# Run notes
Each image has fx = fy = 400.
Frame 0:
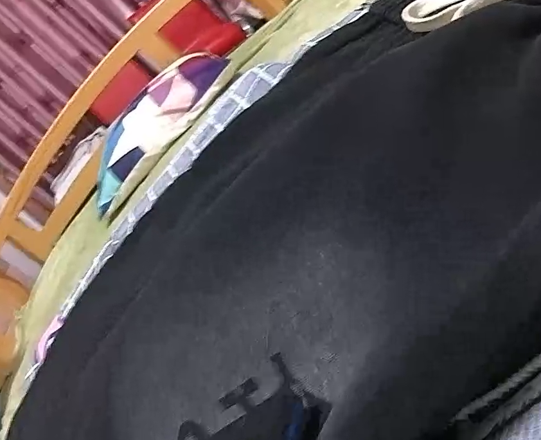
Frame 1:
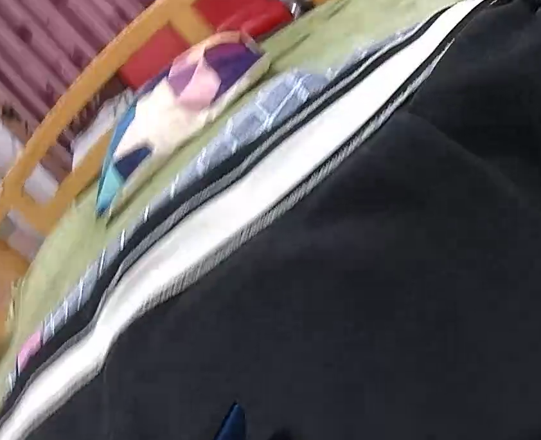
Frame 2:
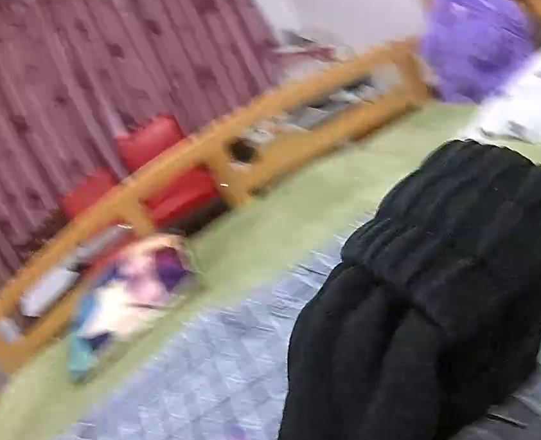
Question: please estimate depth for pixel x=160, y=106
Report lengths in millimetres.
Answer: Close to 2330 mm.

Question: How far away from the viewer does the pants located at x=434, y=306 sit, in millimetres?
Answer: 77 mm from the camera.

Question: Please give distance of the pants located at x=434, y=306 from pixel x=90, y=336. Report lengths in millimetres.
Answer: Somewhere around 851 mm.

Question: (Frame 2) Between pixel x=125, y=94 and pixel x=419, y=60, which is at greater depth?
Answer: Pixel x=125, y=94, it's more distant.

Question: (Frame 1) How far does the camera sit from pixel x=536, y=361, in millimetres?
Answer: That's 83 mm.

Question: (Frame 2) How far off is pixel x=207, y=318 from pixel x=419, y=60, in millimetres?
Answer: That's roughly 1069 mm.

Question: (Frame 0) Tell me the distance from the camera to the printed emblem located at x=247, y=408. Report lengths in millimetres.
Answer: Around 130 mm.

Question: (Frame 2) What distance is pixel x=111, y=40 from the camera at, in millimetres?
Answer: I'd estimate 2178 mm.

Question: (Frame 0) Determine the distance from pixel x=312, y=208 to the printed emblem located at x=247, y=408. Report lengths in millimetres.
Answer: I get 80 mm.

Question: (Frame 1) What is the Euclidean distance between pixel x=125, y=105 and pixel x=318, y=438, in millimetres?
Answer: Roughly 2089 mm in a straight line.

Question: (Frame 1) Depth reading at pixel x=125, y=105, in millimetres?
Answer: Somewhere near 1924 mm.

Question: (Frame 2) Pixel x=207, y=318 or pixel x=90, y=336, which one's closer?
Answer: The nearer one is pixel x=207, y=318.

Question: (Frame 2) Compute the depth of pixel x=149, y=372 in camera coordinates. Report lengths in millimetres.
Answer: Pixel x=149, y=372 sits about 594 mm away.

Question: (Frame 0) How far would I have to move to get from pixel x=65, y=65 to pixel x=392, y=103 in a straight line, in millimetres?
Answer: It comes to 2445 mm.

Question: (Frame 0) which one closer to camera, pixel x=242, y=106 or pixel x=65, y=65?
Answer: Pixel x=242, y=106 is closer to the camera.

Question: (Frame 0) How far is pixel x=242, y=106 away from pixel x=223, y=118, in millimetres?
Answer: It comes to 32 mm.

